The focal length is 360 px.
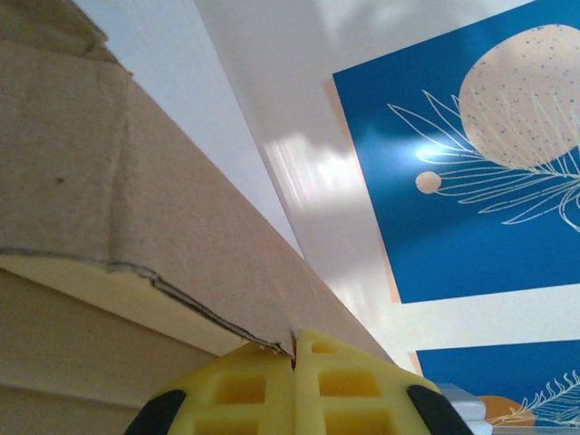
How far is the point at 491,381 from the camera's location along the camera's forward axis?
0.70 meters

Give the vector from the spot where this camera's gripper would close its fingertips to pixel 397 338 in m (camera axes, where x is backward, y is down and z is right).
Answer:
(-0.599, 0.202, 0.207)

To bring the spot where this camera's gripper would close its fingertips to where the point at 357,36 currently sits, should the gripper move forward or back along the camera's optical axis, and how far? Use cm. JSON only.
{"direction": "forward", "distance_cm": 35.3}

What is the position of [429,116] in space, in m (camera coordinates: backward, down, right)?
(-0.476, -0.135, 0.186)

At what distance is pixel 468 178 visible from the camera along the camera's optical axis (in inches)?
19.90

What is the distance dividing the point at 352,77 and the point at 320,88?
1.80 inches

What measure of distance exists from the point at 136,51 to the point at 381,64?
294 millimetres

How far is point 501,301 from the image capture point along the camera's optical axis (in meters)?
0.60

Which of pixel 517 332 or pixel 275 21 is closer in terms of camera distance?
pixel 275 21

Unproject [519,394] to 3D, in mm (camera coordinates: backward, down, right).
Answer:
(-698, 351, 453)

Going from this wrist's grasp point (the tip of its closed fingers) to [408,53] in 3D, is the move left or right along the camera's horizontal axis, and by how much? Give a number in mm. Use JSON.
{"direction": "right", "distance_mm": 146}

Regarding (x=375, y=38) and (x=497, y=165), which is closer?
(x=375, y=38)

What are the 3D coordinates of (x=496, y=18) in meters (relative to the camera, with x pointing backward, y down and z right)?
(-0.407, -0.229, 0.237)

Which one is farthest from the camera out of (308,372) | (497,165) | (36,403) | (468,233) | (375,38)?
(468,233)

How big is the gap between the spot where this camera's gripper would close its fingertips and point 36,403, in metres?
0.18

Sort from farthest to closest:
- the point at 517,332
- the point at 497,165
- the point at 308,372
the point at 517,332 > the point at 497,165 > the point at 308,372

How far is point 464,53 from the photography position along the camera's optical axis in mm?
431

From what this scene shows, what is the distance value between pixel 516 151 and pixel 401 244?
0.692ft

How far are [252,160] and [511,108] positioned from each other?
342mm

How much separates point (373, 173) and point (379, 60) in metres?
0.16

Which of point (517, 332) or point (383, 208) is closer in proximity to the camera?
point (383, 208)

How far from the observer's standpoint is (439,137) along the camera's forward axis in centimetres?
48.6

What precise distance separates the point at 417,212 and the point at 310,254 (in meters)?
0.20

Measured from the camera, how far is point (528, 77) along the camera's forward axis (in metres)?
0.43

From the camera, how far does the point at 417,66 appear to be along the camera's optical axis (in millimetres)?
449

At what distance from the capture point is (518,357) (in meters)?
0.65

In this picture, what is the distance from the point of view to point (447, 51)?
433 mm
